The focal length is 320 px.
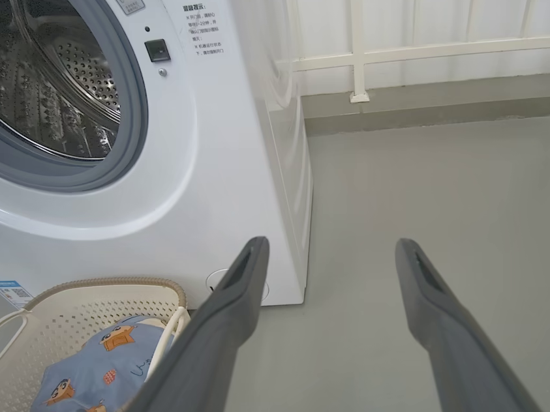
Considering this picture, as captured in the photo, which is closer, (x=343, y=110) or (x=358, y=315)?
(x=358, y=315)

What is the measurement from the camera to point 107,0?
327 millimetres

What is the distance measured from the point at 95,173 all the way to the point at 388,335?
0.492 meters

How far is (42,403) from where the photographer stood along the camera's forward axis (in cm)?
47.2

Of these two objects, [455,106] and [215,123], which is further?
[455,106]

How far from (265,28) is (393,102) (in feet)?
2.550

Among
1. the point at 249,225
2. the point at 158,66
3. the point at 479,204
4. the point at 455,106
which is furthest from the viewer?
the point at 455,106

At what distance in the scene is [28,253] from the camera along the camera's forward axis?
56.8 cm

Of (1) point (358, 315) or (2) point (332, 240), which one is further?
(2) point (332, 240)

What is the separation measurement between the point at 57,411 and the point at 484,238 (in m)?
0.737

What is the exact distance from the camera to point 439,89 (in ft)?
3.530

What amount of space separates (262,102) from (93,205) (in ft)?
0.994

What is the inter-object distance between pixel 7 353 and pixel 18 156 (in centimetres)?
28.7

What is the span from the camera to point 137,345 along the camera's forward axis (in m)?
0.514

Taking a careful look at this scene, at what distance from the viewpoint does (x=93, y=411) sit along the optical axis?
16.97 inches

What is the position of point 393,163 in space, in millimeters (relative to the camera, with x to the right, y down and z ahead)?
(336, -120, 885)

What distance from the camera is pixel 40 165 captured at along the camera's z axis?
49.4 centimetres

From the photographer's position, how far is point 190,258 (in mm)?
526

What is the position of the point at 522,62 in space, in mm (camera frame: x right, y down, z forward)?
(881, -516, 1023)

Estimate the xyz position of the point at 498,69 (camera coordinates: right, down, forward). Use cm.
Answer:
(80.8, -49.7, 105.4)

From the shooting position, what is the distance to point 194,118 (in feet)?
1.272

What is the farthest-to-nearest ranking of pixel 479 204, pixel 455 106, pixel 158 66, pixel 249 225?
pixel 455 106 > pixel 479 204 > pixel 249 225 > pixel 158 66

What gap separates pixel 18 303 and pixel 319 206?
631 mm
